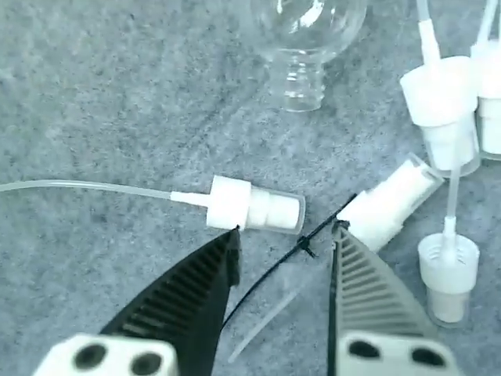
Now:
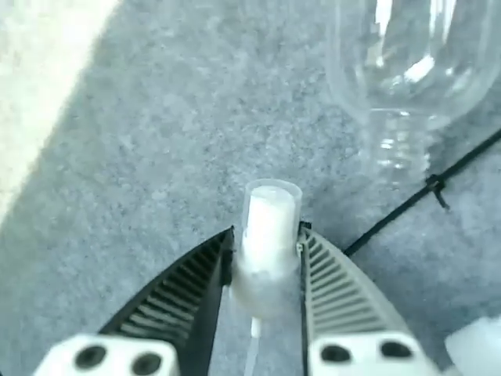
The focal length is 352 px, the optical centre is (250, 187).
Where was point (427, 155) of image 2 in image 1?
[322, 86]
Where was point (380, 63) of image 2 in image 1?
[280, 9]
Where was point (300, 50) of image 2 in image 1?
out of view
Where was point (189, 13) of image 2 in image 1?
out of view
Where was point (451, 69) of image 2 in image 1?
[333, 12]
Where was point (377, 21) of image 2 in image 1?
out of view
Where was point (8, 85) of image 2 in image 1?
out of view
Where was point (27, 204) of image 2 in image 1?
out of view
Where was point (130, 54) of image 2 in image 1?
out of view
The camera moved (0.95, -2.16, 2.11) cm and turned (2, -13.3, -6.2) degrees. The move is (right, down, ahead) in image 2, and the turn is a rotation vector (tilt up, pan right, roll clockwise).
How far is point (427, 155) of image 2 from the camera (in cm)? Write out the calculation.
Match in image 1: (322, 86)
Lens distortion: small
Corrected for the turn = (322, 86) rotated by (-2, 13.3, 6.2) degrees = (423, 105)
Parallax in y = 105 − 155 = -50 px
Pixels from centre = 105 − 187 = -82 px
Depth = (focal length × move down − pixels from centre × move ahead) ÷ parallax = (352 × (-2.16) − (-82) × 2.11) ÷ (-50) = (-760.32 − (-173.02)) ÷ (-50) = -587.3 ÷ (-50) = 11.7 cm
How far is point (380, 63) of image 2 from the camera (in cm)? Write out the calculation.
Match in image 1: (280, 9)
Lens distortion: small
Corrected for the turn = (280, 9) rotated by (-2, 13.3, 6.2) degrees = (384, 24)
Parallax in y = 24 − 63 = -39 px
Pixels from centre = 24 − 187 = -163 px
Depth = (focal length × move down − pixels from centre × move ahead) ÷ parallax = (352 × (-2.16) − (-163) × 2.11) ÷ (-39) = (-760.32 − (-343.93)) ÷ (-39) = -416.39 ÷ (-39) = 10.7 cm
